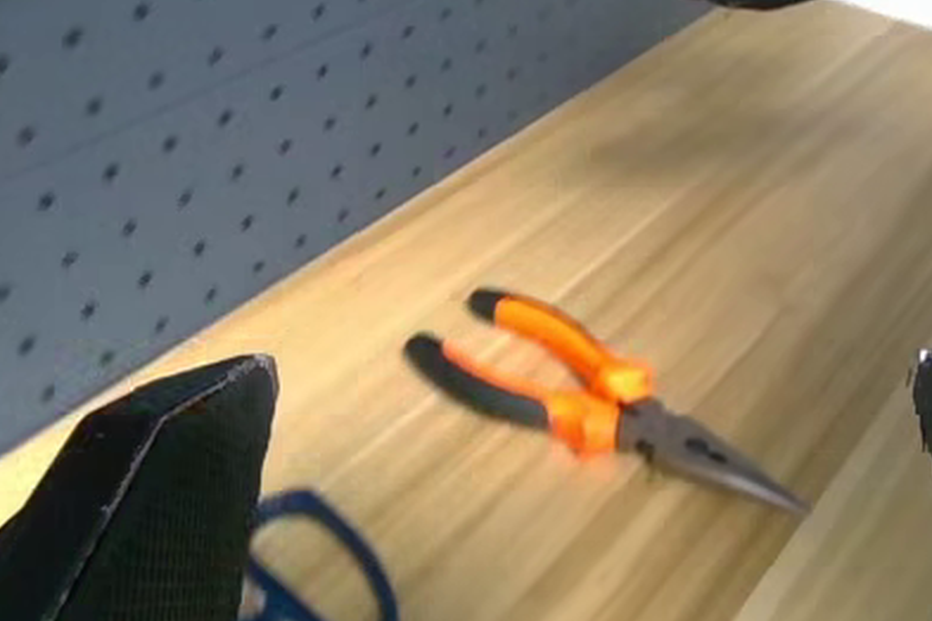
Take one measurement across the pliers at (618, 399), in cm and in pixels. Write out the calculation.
True span ≈ 3.9 cm
Endpoints: (596, 453), (634, 360)
Span in the image = sqrt((634 - 596)^2 + (453 - 360)^2) = 100 px
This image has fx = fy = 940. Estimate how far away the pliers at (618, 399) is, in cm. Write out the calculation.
Distance from the camera = focal length * true span / span in the image = 940 * 3.9 / 100 = 36.7 cm
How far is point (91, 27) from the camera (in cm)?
28.9
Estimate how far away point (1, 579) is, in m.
0.06
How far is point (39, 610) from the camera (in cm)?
6.1
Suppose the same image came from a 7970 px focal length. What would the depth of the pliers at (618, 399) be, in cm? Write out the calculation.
Distance from the camera = focal length * true span / span in the image = 7970 * 3.9 / 100 = 310.8 cm
